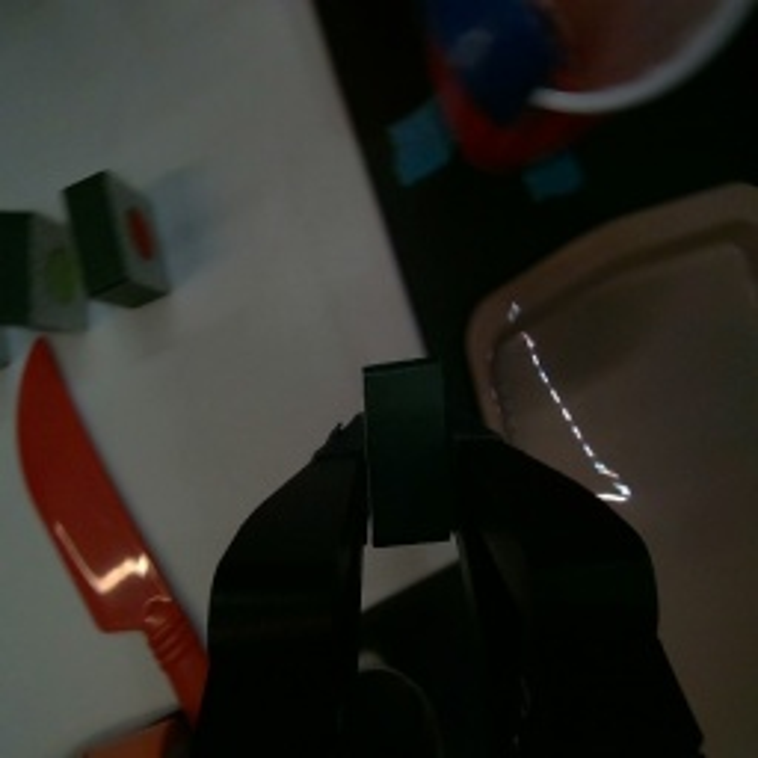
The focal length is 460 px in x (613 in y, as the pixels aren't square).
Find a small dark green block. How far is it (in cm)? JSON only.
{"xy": [111, 226], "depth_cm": 19.5}
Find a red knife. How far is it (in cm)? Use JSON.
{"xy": [72, 490], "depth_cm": 23.0}
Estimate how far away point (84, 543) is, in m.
0.229
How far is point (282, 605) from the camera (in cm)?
7.0
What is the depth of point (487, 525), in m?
0.097
